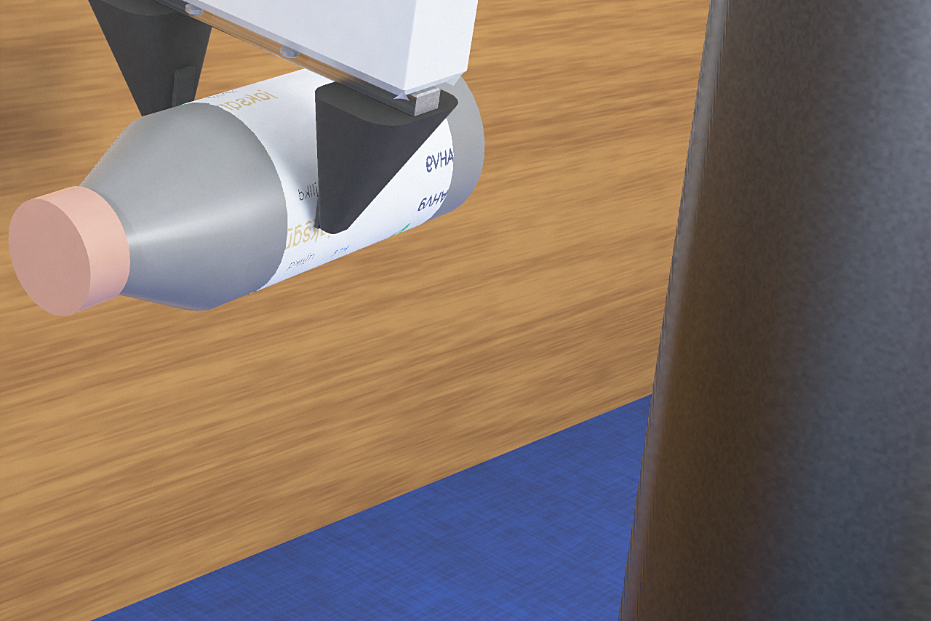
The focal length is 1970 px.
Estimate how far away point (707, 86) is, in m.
0.23
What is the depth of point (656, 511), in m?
0.23
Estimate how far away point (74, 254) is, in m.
0.48
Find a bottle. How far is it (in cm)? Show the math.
Pixel: (223, 202)
Edges: (209, 96), (282, 280)
Size in pixels = sqrt((282 - 209)^2 + (280 - 96)^2) = 198 px
Real size: about 5.2 cm
Depth = focal length * real size / size in pixels = 1970 * 5.2 / 198 = 51.7 cm
